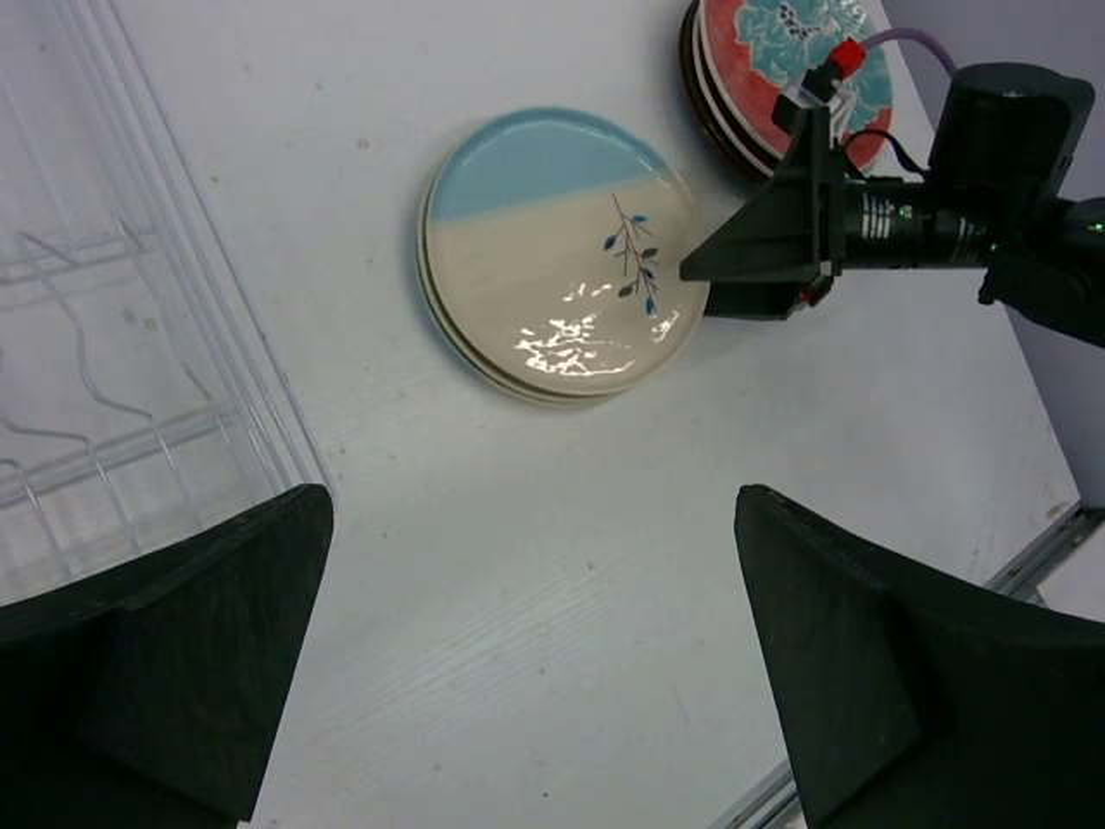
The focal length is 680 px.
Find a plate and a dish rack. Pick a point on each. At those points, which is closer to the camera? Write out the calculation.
Plate: at (561, 228), depth ≈ 48.2 cm
Dish rack: at (151, 418), depth ≈ 37.1 cm
Comparison: 37.1 < 48.2
Closer: dish rack
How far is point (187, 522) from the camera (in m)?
0.372
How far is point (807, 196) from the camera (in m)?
0.398
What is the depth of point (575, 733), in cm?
44.9
